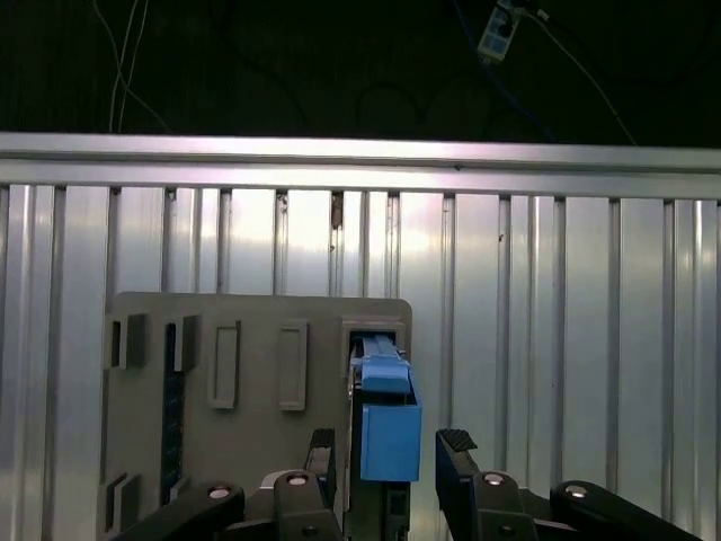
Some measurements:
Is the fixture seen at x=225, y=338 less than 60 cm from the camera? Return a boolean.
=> True
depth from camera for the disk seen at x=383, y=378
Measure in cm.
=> ~15.3 cm
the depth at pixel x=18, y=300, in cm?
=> ~31.5 cm
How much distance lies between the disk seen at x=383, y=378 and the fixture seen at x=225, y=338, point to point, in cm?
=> ~17.7 cm
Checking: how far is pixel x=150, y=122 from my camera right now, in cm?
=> ~116.2 cm
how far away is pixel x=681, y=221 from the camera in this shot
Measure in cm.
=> ~32.1 cm
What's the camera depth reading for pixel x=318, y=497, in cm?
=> ~10.3 cm
